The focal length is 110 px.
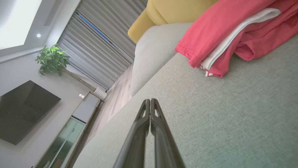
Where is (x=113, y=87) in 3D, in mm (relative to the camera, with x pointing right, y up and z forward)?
(-1106, 183, 3547)

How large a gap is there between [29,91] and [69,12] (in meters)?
2.259

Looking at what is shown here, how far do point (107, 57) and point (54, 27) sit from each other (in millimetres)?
1574

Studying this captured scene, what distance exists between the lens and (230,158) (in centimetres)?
12.2

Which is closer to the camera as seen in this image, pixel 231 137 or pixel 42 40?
pixel 231 137

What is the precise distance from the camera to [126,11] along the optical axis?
302.0 cm

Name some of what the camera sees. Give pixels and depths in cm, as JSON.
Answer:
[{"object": "plant", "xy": [52, 58], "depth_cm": 262.6}, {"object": "red garment", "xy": [232, 30], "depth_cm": 16.4}, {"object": "dark TV", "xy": [21, 109], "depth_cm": 184.0}]

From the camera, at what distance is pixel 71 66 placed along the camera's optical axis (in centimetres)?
361.5

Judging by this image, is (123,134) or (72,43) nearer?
(123,134)

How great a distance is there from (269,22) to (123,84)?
261.3 centimetres

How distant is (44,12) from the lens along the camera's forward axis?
97.91 inches

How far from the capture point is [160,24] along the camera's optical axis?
1.692 m

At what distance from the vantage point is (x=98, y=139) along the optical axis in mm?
455

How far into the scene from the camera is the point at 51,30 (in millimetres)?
3087

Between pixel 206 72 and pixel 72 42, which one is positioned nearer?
pixel 206 72

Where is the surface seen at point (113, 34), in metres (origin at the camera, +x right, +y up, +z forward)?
(-1.029, 1.694, 3.280)

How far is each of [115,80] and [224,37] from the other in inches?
158.67

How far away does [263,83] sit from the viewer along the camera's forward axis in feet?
0.454
